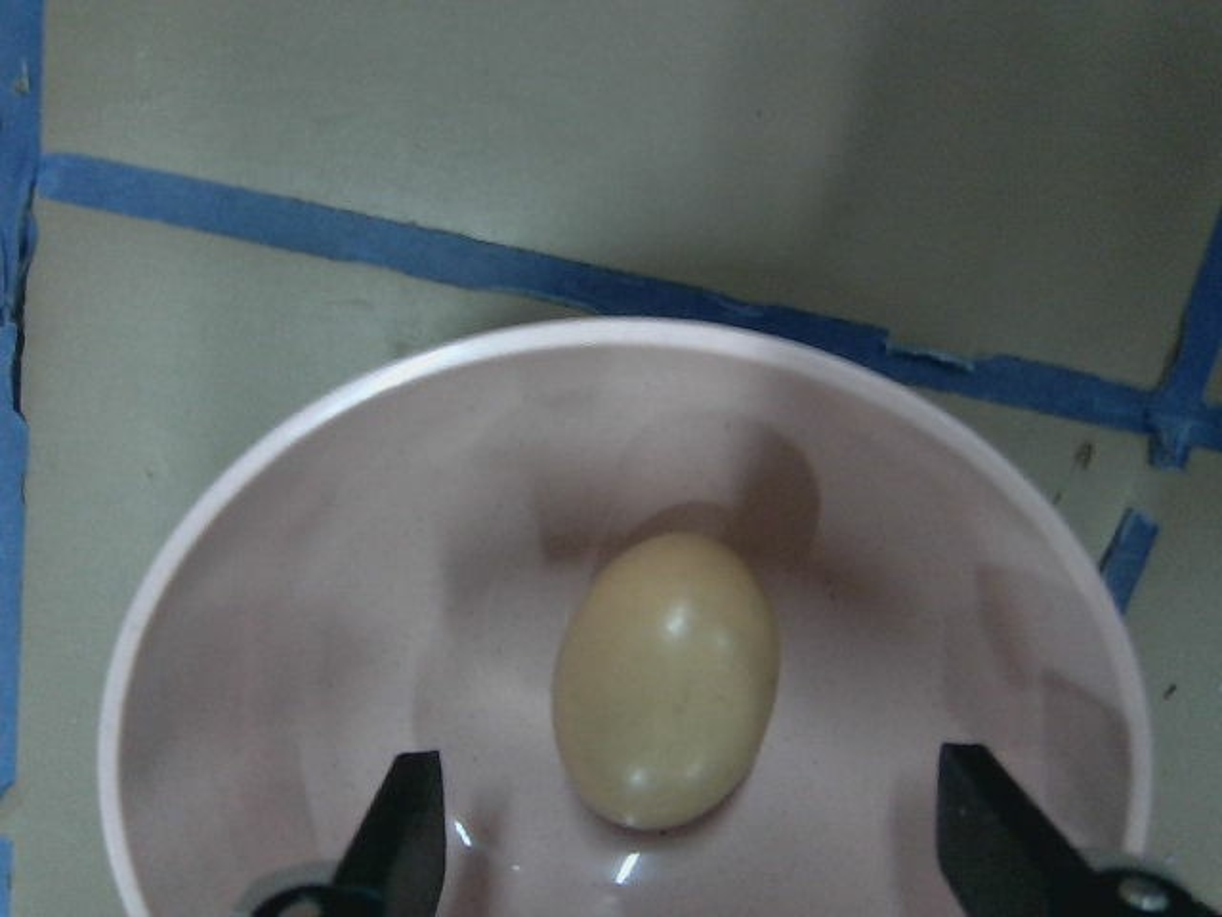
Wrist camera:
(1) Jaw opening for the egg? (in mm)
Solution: ~41 millimetres
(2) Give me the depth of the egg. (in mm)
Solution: ~157 millimetres
